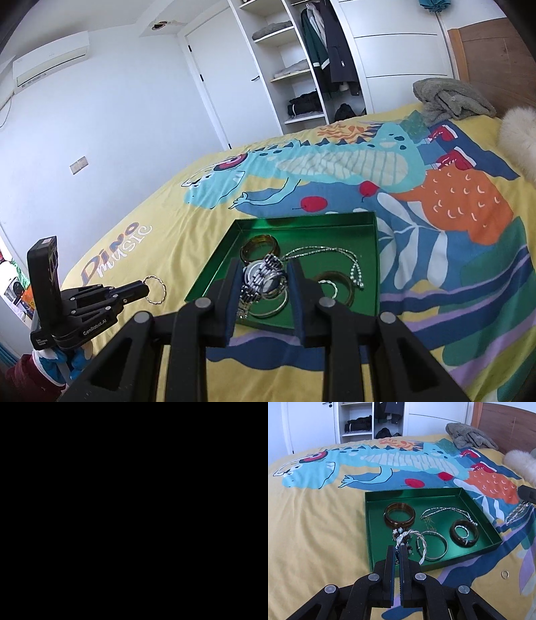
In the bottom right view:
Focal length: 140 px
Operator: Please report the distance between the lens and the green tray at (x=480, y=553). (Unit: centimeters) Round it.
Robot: About 26 centimeters.
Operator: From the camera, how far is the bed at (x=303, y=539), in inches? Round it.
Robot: The camera is 10 inches from the bed at (x=303, y=539).
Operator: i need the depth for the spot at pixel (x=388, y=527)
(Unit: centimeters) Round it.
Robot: About 31 centimeters.
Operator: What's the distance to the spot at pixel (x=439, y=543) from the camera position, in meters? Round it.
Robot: Its depth is about 0.29 meters.
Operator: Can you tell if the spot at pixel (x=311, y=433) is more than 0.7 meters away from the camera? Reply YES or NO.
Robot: YES
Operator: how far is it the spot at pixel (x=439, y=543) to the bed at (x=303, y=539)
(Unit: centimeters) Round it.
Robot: About 31 centimeters.
